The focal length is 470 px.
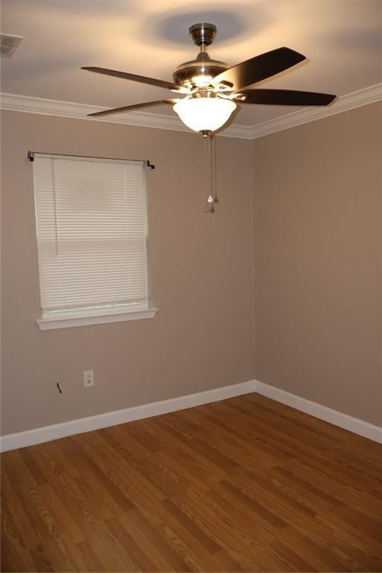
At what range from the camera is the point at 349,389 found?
11.6 feet

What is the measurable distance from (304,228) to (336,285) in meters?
0.55

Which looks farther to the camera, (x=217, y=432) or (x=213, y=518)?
(x=217, y=432)

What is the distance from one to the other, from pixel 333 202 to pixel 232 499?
2214mm

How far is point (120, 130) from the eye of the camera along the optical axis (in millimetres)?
3627

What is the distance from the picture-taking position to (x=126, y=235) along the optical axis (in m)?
3.74

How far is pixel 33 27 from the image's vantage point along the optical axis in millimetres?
2145

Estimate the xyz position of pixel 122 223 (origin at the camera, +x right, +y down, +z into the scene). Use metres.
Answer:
(-0.54, -0.50, 3.71)

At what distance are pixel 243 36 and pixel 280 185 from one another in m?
1.84

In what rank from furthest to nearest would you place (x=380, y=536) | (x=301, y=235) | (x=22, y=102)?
(x=301, y=235) > (x=22, y=102) > (x=380, y=536)

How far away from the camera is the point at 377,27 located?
2.26 m

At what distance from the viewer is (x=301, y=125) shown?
3.76 meters

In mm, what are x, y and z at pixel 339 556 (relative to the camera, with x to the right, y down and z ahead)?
(691, 1258, 2180)

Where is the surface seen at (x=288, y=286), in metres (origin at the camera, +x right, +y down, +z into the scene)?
(0.84, 0.00, 4.02)

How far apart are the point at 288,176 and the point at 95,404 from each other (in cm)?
244

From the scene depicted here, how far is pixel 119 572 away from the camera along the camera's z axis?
2113 millimetres

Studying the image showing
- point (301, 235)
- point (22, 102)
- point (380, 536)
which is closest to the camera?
point (380, 536)

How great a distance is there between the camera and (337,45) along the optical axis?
242 cm

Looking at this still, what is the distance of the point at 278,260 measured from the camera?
161 inches

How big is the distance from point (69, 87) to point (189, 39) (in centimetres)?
103

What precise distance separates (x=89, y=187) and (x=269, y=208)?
159 centimetres

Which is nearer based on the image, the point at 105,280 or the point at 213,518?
the point at 213,518

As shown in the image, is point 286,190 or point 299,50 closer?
point 299,50
